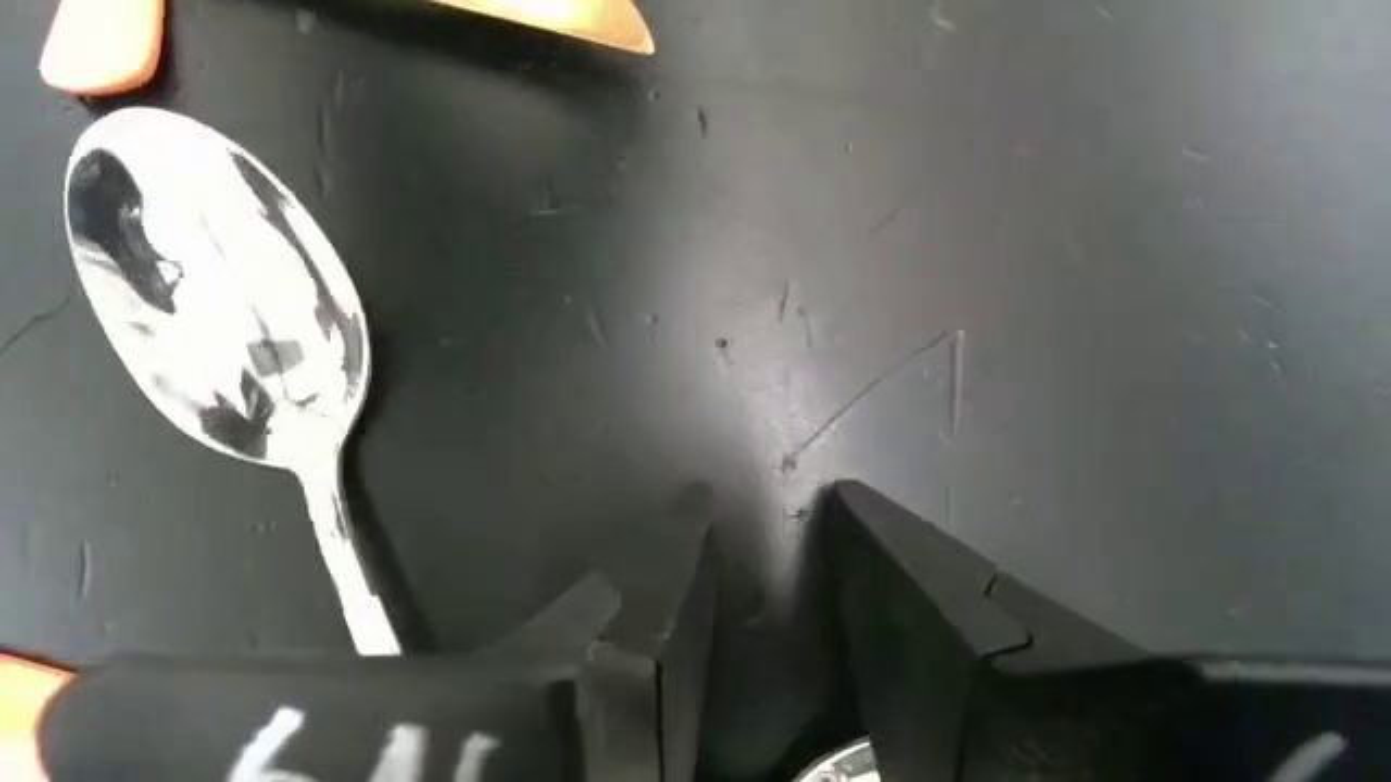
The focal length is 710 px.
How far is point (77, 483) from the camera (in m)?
0.102
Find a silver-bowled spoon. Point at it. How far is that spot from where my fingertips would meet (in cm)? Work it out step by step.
Where the fingertips would meet: pixel (775, 513), depth: about 10.9 cm
Silver-bowled spoon: pixel (220, 307), depth: about 10.7 cm
Ahead = object depth - fingertip depth = 10.7 - 10.9 = -0.2 cm
Right of the fingertips: about -8.5 cm
Down from the fingertips: about -3.2 cm
Distance = sqrt(ahead^2 + right^2 + down^2) = sqrt((-0.2)^2 + (-8.5)^2 + (-3.2)^2) = 9.1 cm
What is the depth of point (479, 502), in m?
0.105
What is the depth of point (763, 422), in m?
0.108
